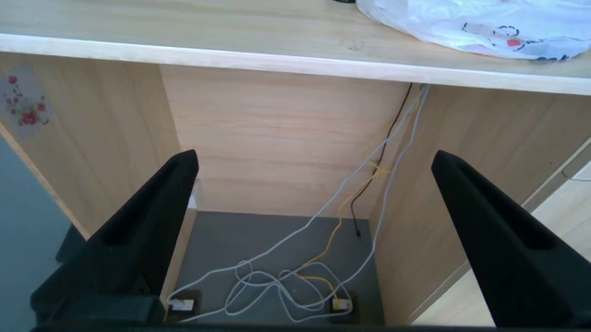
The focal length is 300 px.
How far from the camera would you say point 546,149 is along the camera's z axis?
484 mm

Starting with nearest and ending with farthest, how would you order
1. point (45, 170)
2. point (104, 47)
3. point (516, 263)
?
point (516, 263) < point (104, 47) < point (45, 170)

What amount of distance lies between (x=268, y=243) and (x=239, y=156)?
0.38 metres

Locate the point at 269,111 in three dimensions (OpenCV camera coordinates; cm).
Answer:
(-8.4, -18.0, 94.6)

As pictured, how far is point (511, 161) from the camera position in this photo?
55.4cm

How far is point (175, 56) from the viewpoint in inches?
11.27

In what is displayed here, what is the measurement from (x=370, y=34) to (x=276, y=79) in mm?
552

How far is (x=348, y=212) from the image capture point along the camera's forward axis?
1.30 metres

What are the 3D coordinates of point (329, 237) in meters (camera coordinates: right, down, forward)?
(0.131, 0.272, 1.273)

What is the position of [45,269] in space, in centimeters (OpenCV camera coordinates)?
(-83.2, 32.8, 103.5)

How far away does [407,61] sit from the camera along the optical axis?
307 millimetres

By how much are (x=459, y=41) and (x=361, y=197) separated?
3.074 ft

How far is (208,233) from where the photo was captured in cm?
124.8

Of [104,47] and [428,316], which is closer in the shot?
[104,47]

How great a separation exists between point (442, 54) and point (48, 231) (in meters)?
1.29

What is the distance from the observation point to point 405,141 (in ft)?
3.23

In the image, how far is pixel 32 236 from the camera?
105.1 centimetres

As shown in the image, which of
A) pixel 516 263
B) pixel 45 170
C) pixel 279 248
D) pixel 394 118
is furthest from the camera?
pixel 279 248

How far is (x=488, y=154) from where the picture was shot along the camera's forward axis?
612 mm

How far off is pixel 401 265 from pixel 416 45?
801mm

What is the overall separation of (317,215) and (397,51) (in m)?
1.05

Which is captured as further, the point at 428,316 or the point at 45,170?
the point at 428,316

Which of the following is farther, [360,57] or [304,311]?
[304,311]
